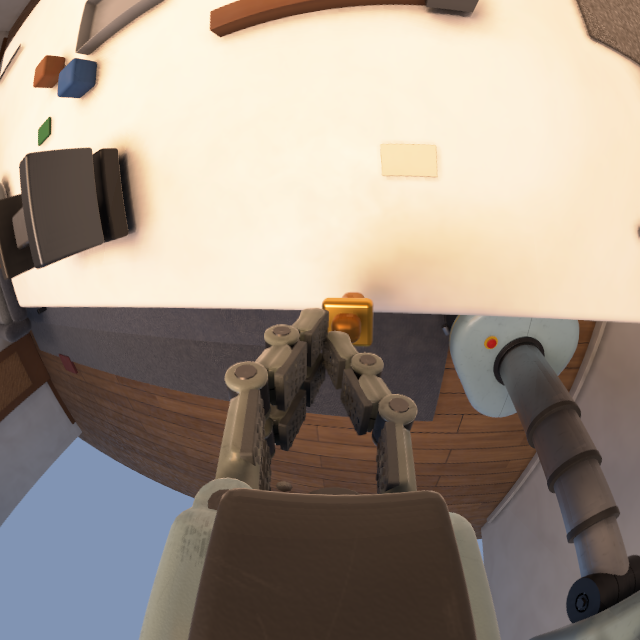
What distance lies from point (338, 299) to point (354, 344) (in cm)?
3.5

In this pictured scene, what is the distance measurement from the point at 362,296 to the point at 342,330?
51mm

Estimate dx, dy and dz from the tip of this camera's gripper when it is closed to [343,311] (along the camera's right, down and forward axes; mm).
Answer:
(14, -23, 46)

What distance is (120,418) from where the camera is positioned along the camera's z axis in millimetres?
2116

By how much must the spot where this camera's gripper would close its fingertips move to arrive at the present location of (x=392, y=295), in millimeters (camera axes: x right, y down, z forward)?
(70, -41, 125)

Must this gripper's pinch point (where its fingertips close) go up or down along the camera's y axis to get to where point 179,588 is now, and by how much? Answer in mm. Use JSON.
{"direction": "down", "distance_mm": 30}

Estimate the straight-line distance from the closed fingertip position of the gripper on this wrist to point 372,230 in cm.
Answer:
15.0

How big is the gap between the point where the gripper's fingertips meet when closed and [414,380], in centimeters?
111.7

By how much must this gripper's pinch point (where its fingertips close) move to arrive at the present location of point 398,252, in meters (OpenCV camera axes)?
(0.071, -0.080, 0.105)

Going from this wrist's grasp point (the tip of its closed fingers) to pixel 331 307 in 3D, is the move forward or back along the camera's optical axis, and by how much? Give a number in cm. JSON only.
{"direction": "forward", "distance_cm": 4.7}

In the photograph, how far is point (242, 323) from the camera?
1.217 meters

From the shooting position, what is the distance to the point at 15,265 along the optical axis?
0.732ft

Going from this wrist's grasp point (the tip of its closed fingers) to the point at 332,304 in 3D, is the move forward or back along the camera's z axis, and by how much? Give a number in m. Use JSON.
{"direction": "forward", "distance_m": 0.046}

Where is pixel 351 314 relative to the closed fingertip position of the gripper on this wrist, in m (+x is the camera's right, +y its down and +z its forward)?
(0.019, -0.021, 0.044)

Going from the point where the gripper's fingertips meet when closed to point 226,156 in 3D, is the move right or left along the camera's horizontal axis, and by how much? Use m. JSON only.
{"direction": "left", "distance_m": 0.098}

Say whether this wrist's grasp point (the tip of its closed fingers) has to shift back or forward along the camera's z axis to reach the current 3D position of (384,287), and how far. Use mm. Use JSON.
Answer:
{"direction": "forward", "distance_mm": 124}

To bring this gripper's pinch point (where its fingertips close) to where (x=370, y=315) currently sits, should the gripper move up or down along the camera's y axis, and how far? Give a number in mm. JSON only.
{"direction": "up", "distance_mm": 20}

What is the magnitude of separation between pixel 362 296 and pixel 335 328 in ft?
0.168

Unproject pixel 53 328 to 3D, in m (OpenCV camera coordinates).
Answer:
(-2.555, 0.082, 1.810)

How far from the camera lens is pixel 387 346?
111.0 centimetres
